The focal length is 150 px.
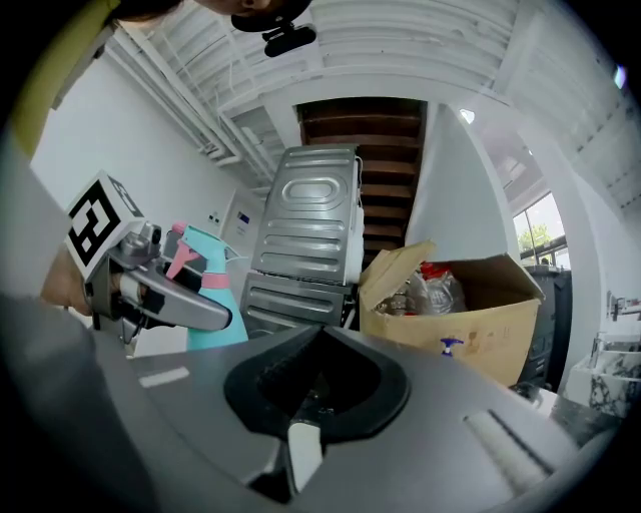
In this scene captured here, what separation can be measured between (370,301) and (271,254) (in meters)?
0.49

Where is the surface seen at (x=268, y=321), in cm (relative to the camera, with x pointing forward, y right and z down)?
(63.9, -25.0, 30.8)

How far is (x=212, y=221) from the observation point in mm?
1840

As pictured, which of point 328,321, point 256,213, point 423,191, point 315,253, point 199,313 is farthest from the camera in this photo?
point 256,213

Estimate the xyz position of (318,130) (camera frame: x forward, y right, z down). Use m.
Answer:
(1.321, -0.046, -1.283)

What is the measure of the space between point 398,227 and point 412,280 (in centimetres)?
146.9

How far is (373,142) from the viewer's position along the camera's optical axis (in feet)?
4.10

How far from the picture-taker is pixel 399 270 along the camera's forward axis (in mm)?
420

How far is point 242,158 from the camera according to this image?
162.2cm

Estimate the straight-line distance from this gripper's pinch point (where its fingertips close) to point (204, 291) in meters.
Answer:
0.13

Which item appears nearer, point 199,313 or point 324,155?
point 199,313

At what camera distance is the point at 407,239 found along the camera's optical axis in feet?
6.33

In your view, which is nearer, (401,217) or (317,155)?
(317,155)

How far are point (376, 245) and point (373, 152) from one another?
1.24 m

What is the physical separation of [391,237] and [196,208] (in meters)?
2.64

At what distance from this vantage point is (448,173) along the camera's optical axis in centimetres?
95.3

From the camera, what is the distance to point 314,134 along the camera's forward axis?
137.7cm

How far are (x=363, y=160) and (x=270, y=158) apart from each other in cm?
114.0

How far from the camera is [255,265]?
709 millimetres

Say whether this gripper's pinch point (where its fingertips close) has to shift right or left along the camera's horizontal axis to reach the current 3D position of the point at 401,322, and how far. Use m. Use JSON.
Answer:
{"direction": "right", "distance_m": 0.185}

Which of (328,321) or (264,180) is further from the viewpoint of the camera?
(264,180)

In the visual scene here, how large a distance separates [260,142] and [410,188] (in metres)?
1.80

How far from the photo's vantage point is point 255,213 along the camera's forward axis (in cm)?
268.3

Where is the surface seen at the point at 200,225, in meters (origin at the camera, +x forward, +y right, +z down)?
(1.663, -1.617, -0.371)

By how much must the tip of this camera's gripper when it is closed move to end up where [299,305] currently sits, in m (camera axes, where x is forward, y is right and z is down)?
(0.525, -0.094, 0.168)

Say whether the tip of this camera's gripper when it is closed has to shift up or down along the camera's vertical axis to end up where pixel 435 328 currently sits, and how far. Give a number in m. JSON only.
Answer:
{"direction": "down", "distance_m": 0.116}

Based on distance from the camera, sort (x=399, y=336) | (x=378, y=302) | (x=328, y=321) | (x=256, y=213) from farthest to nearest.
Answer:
(x=256, y=213) > (x=328, y=321) > (x=378, y=302) > (x=399, y=336)
